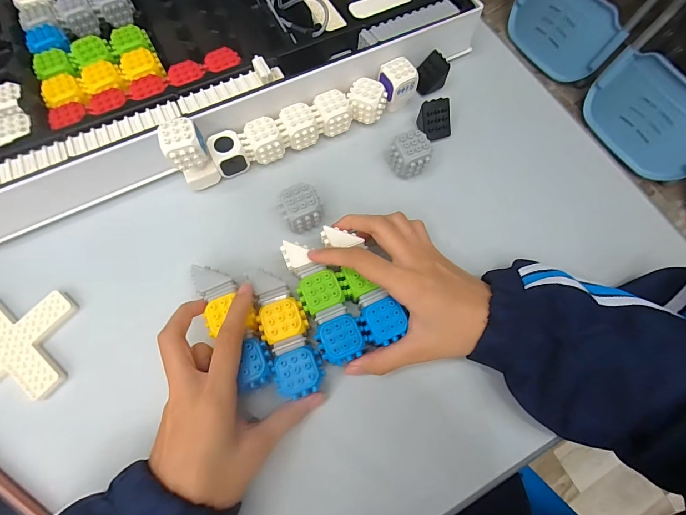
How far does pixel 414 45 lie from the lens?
1.141 feet

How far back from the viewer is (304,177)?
350mm

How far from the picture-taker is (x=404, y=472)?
26.7 cm

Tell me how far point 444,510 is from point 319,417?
0.12 metres

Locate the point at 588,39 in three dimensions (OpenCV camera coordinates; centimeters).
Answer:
(77.3, -68.7, 107.5)

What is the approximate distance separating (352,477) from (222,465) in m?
0.10

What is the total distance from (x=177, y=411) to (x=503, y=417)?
24.5 cm

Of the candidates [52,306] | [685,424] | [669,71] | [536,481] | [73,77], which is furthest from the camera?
[669,71]

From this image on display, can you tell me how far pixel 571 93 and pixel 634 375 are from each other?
1.26m

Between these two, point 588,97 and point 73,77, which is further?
point 588,97

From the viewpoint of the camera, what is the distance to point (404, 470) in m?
0.27

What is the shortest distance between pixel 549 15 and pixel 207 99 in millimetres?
1334

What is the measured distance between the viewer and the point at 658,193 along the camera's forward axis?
1.06 metres

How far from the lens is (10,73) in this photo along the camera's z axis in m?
0.32

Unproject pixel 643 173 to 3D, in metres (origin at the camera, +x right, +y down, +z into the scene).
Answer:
(0.945, -0.263, 1.074)

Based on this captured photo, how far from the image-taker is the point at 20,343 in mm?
279

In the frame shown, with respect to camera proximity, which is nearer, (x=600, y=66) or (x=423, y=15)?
(x=423, y=15)

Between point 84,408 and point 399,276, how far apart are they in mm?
270

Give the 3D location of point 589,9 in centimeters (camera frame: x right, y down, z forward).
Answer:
(76.1, -76.7, 105.6)

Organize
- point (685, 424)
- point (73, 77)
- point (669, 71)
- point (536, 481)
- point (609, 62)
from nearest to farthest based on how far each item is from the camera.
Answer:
point (685, 424)
point (73, 77)
point (536, 481)
point (669, 71)
point (609, 62)

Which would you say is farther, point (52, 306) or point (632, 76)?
point (632, 76)

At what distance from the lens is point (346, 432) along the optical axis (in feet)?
0.89

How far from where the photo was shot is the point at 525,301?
0.25 metres
